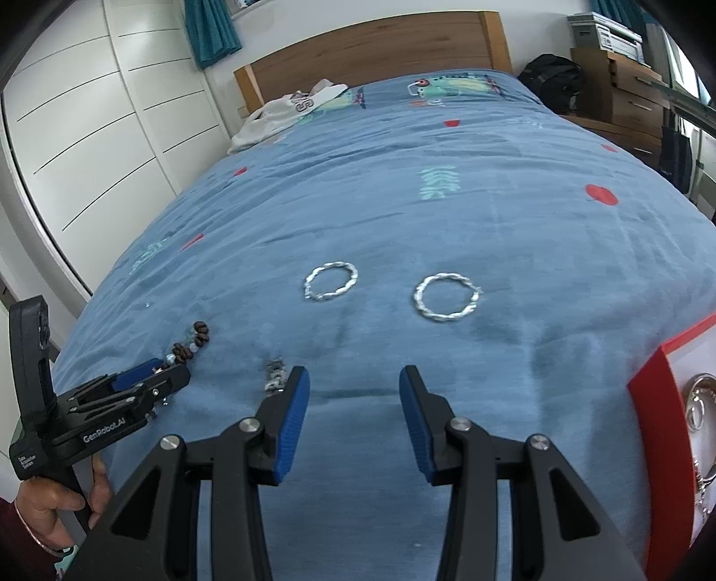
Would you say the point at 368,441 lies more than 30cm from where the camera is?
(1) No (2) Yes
1
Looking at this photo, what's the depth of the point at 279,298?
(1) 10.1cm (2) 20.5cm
2
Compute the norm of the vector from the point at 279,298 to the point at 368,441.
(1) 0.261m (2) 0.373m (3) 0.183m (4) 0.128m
4
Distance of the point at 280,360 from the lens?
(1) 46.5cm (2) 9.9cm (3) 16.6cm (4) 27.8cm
3
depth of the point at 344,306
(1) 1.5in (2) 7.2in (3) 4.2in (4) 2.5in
2
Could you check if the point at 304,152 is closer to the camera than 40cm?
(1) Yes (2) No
2
